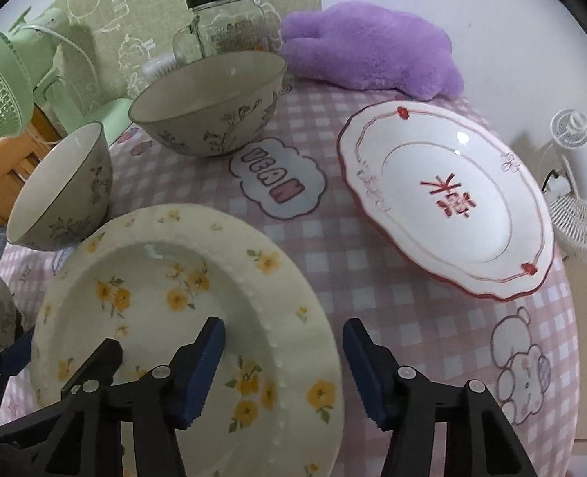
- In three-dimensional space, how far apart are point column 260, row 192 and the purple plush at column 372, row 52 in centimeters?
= 20.5
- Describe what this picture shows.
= A black gripper is over a table with a checked cloth that holds a large flowered dish, a red-rimmed white plate, some bowls or cups and a soft purple object.
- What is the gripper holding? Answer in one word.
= Nothing
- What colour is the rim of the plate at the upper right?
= Red
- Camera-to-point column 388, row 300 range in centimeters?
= 13.3
